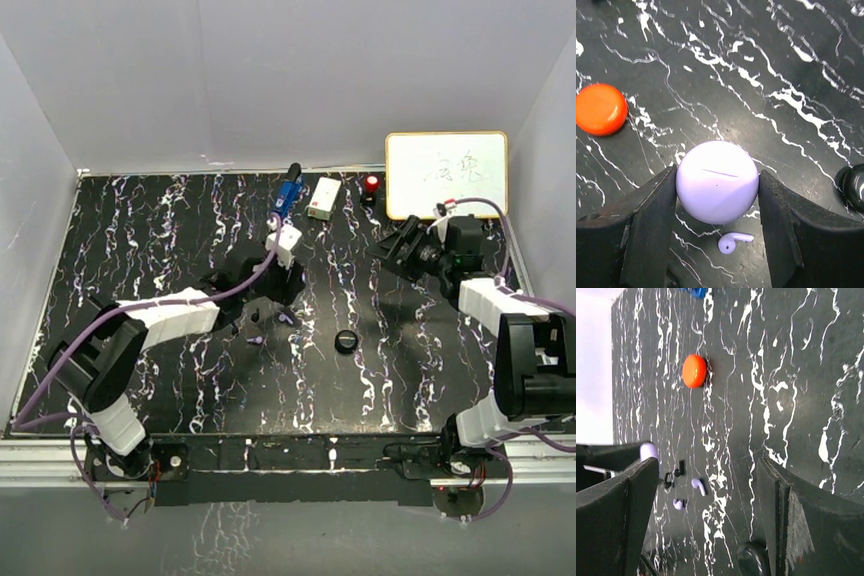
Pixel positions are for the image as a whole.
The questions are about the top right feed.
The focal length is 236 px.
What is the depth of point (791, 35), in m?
0.27
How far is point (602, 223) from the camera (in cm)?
6.5
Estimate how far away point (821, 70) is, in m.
0.27
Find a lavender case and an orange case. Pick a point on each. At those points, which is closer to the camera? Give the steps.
Lavender case: pixel (717, 174), depth: about 12.9 cm
Orange case: pixel (599, 109), depth: about 21.5 cm
Depths: 12.9 < 21.5
Closer to the camera: lavender case
